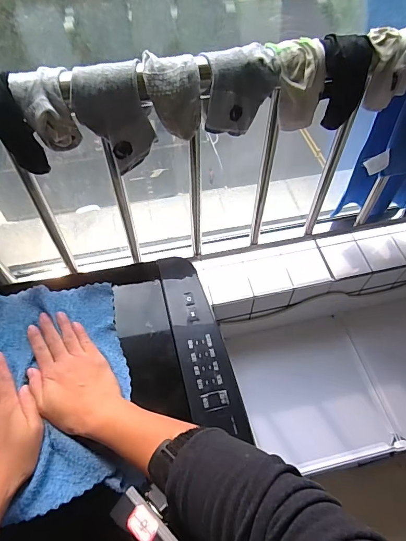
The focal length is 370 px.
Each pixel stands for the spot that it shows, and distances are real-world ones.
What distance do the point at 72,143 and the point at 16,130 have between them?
6.7cm

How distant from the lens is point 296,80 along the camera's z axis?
47.5 cm

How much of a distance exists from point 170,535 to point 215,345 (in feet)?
0.796

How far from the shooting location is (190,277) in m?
0.572

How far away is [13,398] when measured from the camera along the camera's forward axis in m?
0.441

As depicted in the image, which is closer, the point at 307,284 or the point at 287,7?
the point at 287,7

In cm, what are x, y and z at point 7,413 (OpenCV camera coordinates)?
(-22.6, 16.5, 42.7)

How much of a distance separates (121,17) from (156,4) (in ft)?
0.186

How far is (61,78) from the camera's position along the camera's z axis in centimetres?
43.5

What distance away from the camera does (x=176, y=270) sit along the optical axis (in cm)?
57.9

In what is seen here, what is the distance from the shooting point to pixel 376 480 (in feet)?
3.862

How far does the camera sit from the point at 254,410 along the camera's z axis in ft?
2.919

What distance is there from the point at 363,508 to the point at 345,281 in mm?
766

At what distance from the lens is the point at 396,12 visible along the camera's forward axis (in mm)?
565

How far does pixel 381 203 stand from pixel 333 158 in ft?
0.727

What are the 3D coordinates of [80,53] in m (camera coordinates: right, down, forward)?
(-0.172, -0.305, 0.519)

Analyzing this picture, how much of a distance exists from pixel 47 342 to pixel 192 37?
49.2cm

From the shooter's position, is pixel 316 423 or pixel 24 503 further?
pixel 316 423

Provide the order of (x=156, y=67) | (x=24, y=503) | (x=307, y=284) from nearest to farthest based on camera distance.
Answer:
(x=24, y=503), (x=156, y=67), (x=307, y=284)

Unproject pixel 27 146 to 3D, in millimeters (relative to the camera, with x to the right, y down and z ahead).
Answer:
(-222, -157, 468)

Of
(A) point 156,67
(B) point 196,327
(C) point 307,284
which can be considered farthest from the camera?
(C) point 307,284

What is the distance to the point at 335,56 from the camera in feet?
1.547

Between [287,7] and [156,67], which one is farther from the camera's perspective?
[287,7]
